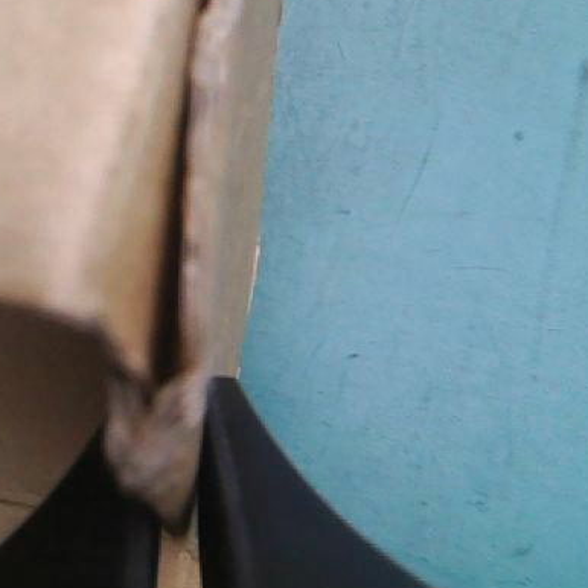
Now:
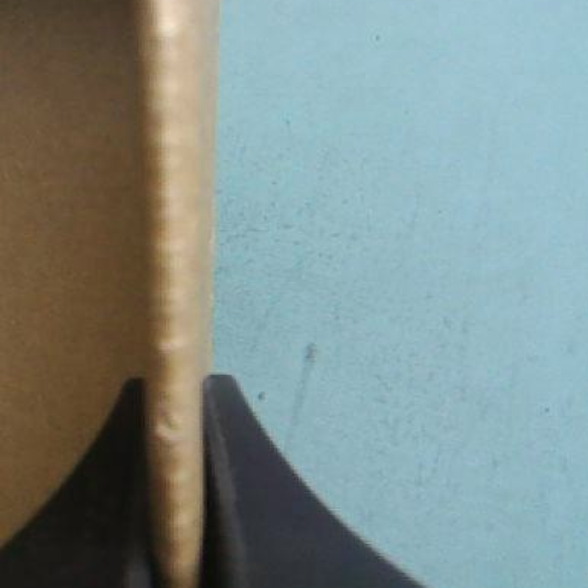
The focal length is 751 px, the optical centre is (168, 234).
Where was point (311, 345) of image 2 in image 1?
[587, 61]
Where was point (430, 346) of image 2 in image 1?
out of view
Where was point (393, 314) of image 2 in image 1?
out of view
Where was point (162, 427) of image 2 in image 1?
moved
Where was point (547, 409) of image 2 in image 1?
out of view
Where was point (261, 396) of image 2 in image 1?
[519, 137]
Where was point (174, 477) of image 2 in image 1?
moved
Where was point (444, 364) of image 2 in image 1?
out of view
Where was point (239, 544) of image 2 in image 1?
on the gripper
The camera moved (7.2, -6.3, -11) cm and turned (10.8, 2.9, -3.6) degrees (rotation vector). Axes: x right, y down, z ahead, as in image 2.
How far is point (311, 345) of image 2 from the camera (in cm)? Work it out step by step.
Same point in image 1: (587, 61)
Lens distortion: small
Without the rotation = (587, 61) rotated by (-10.8, -2.9, 3.6) degrees = (535, 232)
Shift in x = 535 − 311 = 224 px
Pixels from centre = 535 − 168 = 367 px
Depth = (focal length × move right − pixels from centre × move ahead) / shift = (751 × 7.2 − 367 × (-11)) / 224 = (5407.2 − (-4037)) / 224 = 9444.2 / 224 = 42.2 cm
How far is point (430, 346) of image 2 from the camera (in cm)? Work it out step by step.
Same point in image 1: out of view, so can't triangulate
Estimated depth ≈ 42.7 cm
